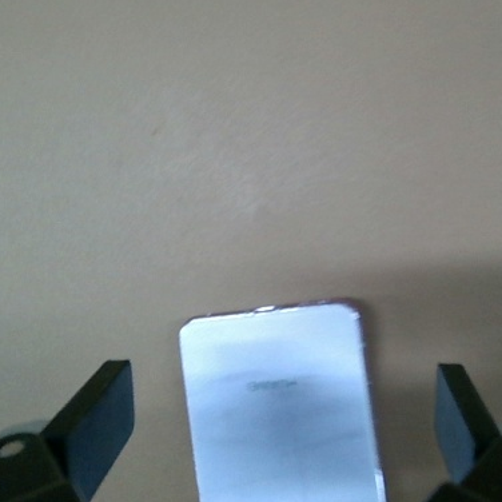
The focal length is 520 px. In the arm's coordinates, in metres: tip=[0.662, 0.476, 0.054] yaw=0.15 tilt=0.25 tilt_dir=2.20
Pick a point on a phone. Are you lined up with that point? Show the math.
Phone: pixel (281, 413)
Going straight down, the gripper lands at: (309, 348)
Offset right in the picture ≈ -0.011 m
Offset up in the picture ≈ -0.027 m
Picture right, in the arm's axes = (cos(yaw), sin(yaw)) = (cos(0.15), sin(0.15)) = (0.989, 0.149)
Picture up, in the arm's axes = (-sin(yaw), cos(yaw)) = (-0.149, 0.989)
Move = offset right × picture right + offset up × picture up = -0.011 × (0.989, 0.149) + (-0.027) × (-0.149, 0.989) = (-0.007, -0.028) m
Goal = tip + move = (0.662, 0.476) + (-0.007, -0.028) = (0.655, 0.448) m
Length of the move = √((-0.007)² + (-0.028)²) = 0.029 m
Lined up (within 0.02 m)? 0.029 ≥ 0.02, so no
